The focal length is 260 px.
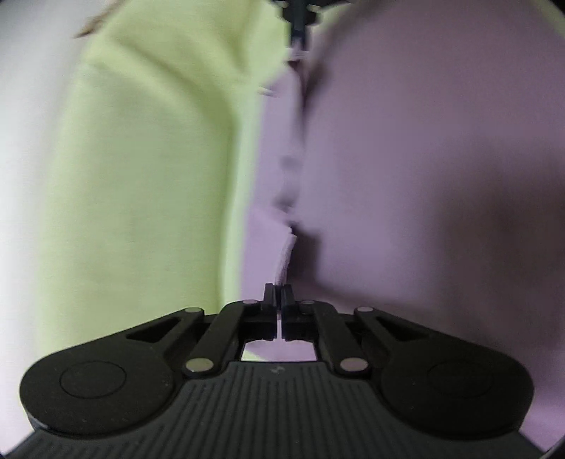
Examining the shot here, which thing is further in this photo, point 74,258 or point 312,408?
point 74,258

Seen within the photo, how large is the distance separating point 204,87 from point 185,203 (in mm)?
317

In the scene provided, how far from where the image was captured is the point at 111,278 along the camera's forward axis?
474 mm

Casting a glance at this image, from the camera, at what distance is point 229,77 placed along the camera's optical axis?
589 millimetres

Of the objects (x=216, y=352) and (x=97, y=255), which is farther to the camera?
(x=97, y=255)

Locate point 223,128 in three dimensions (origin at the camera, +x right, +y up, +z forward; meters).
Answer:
(-0.132, 0.252, 0.596)

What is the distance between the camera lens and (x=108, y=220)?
18.94 inches

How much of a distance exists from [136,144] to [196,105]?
178 mm

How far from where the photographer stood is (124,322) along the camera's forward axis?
1.562 ft

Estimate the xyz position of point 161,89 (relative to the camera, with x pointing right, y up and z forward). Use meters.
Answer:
(-0.288, 0.356, 0.542)

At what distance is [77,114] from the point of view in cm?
45.4

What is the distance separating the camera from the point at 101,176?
480 mm

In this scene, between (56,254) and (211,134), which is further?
(211,134)

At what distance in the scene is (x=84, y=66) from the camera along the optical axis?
45.1cm

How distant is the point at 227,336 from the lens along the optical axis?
0.077 metres

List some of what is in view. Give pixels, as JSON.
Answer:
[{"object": "purple garment", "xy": [423, 184]}]

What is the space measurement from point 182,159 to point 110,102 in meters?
0.248

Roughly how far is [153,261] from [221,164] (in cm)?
26.7
